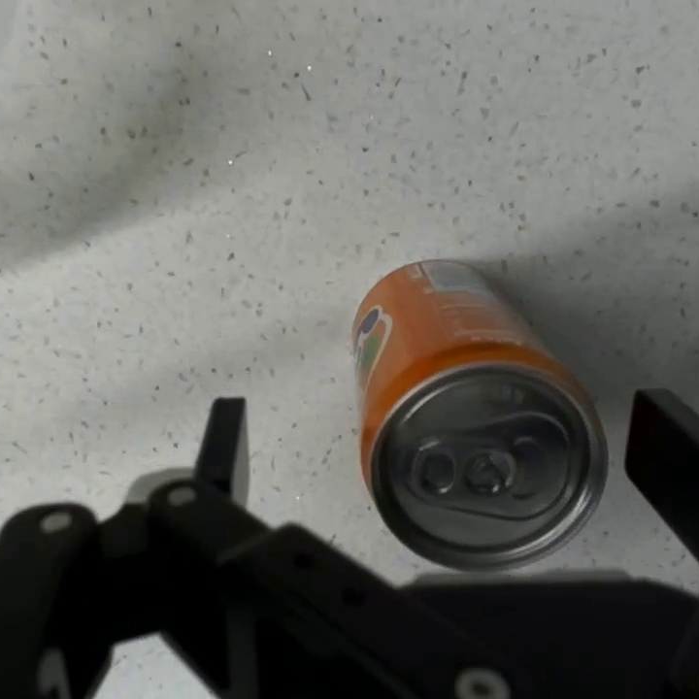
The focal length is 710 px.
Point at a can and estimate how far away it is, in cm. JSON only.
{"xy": [482, 438], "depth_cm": 17.0}
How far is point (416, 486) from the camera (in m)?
0.17
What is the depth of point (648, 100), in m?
0.24
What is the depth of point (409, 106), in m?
0.24
